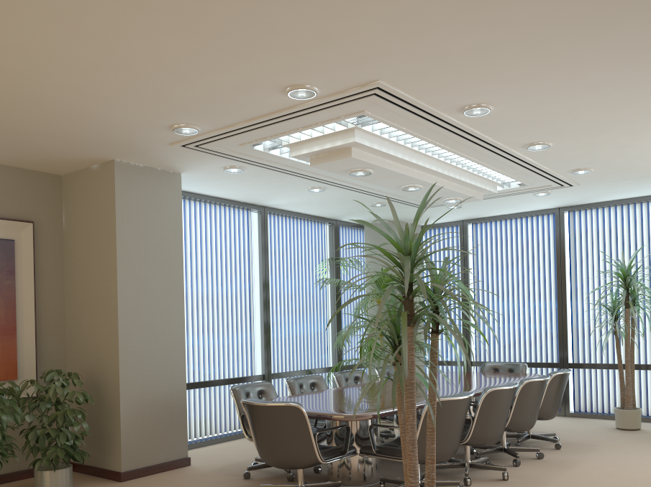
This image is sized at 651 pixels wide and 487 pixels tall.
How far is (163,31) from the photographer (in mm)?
3594

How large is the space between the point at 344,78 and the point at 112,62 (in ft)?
4.76

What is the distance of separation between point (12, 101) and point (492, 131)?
375 cm

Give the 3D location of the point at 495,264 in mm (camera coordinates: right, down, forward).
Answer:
(2661, 336, 9933)

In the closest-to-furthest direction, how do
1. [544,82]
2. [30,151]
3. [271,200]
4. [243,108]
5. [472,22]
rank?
[472,22], [544,82], [243,108], [30,151], [271,200]

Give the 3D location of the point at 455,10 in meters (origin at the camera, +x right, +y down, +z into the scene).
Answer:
(0.67, -1.20, 3.45)

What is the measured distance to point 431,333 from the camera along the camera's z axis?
298cm

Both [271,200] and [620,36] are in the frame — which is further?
[271,200]

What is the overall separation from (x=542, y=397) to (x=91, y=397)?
4.37 metres

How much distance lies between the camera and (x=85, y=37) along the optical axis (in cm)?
364

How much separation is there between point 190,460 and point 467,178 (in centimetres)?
422

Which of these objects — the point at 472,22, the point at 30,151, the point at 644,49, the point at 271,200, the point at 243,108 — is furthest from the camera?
the point at 271,200

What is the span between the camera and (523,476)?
5.55m

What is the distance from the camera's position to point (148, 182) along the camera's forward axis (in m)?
6.39

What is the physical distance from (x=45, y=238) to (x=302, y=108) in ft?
10.7

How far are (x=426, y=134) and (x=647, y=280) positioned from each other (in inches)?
190

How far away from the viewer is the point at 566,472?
5672 mm

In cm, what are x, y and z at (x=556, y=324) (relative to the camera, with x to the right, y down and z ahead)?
(342, 120, 933)

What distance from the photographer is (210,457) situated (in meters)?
6.74

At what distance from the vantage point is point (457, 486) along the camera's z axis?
5.02 metres

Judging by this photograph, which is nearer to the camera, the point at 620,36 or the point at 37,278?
the point at 620,36

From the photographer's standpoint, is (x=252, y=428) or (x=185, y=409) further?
(x=185, y=409)

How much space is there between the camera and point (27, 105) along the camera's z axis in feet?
15.3
